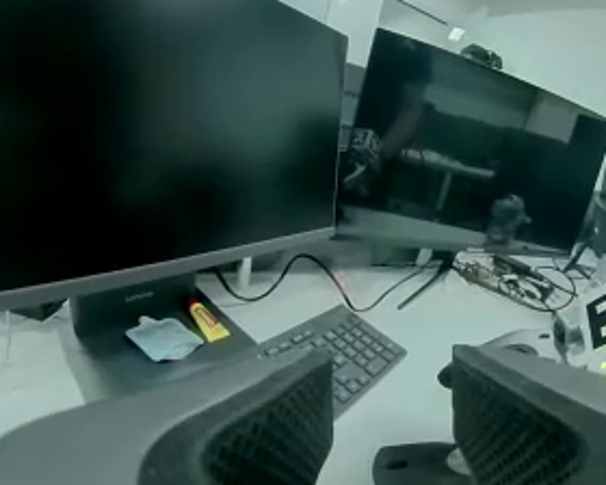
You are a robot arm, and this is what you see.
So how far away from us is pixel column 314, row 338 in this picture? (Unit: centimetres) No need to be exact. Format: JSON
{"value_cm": 45}
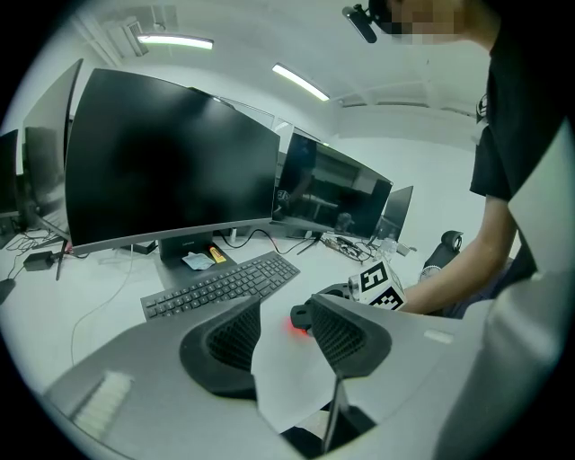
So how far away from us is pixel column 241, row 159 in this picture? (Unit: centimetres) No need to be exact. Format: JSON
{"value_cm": 34}
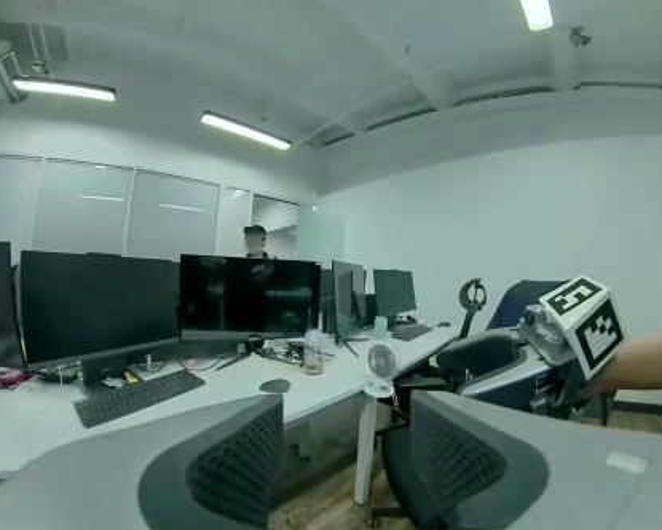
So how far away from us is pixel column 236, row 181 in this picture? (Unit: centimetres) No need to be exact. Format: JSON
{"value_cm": 351}
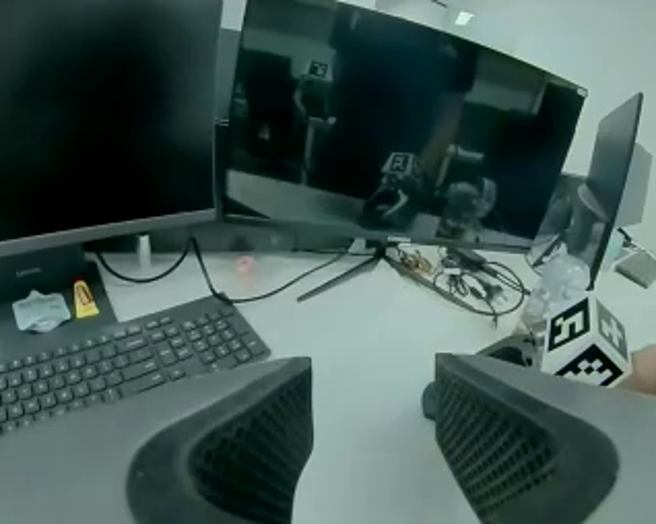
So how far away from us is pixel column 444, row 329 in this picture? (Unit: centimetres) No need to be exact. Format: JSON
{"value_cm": 51}
